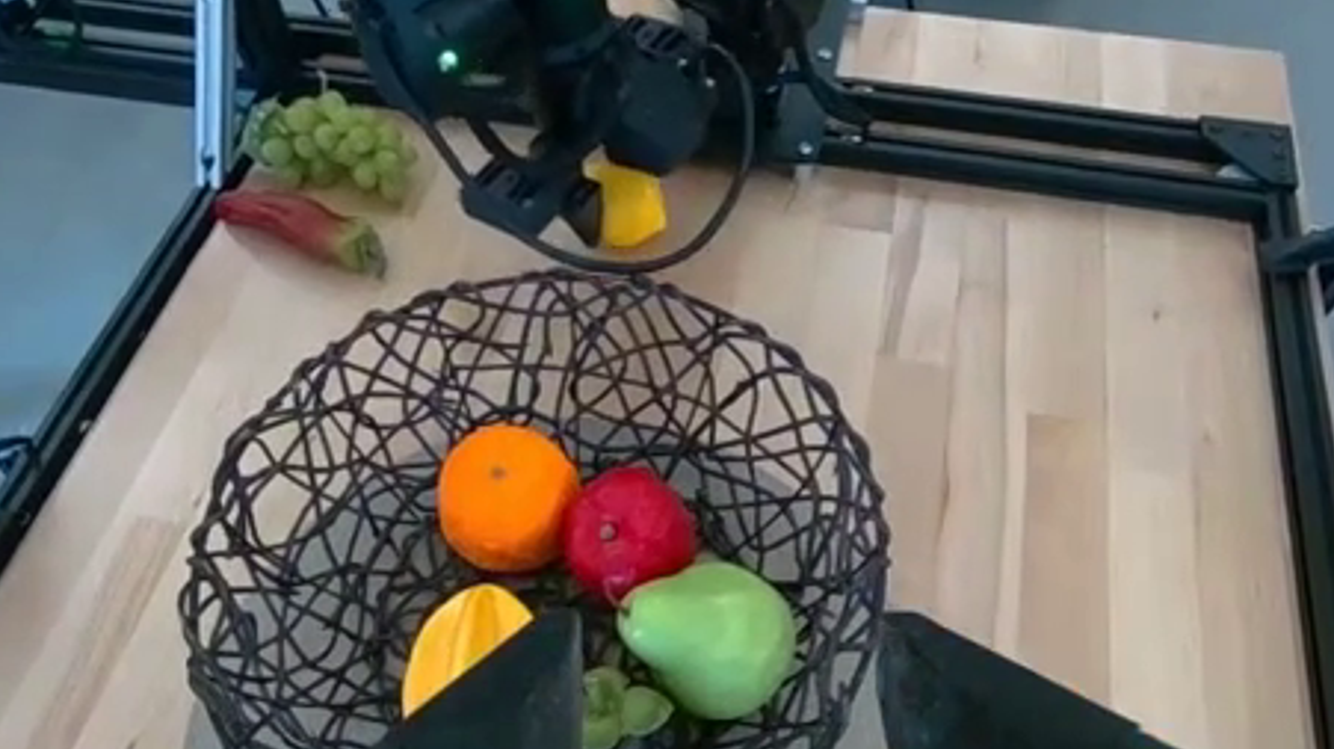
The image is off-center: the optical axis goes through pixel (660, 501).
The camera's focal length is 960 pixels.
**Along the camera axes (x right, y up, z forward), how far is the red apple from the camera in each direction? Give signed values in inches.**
(-0.4, -0.8, 18.6)

